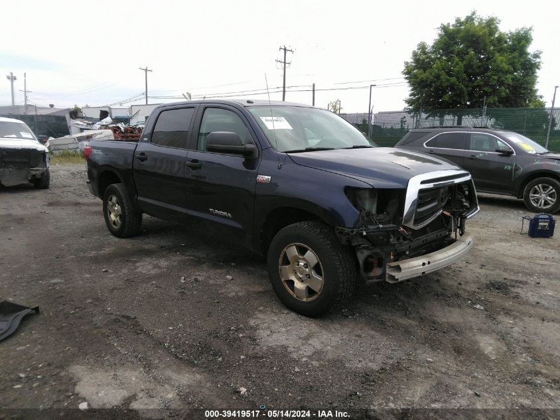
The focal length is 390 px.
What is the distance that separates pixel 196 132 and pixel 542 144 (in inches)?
547

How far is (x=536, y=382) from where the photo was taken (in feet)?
8.34

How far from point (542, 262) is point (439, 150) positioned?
4781mm

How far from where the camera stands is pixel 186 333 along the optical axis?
312 centimetres

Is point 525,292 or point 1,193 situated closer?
point 525,292

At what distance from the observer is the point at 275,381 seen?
8.29 ft

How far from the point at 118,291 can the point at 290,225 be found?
74.4 inches

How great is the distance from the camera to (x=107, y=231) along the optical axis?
632 cm

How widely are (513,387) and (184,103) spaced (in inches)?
167

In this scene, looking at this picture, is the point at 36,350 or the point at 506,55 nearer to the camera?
the point at 36,350

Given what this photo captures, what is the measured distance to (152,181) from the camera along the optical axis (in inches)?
195

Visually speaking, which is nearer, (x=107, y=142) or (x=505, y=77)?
(x=107, y=142)

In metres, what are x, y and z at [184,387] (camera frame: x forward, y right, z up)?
(2.47, -0.60, -1.11)

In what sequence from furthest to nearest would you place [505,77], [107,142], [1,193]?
[505,77], [1,193], [107,142]

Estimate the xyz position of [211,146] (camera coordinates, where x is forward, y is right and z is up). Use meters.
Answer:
(3.63, -0.63, 0.59)

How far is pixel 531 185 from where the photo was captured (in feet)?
26.1

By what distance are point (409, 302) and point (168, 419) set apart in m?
2.39

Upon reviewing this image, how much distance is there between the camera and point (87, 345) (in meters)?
2.92

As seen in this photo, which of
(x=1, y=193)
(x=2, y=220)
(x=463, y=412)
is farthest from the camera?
(x=1, y=193)

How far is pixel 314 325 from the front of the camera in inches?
127

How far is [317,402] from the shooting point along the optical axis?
7.68ft

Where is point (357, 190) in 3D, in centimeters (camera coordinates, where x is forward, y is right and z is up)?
(303, 60, 15)

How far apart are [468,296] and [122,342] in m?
3.16
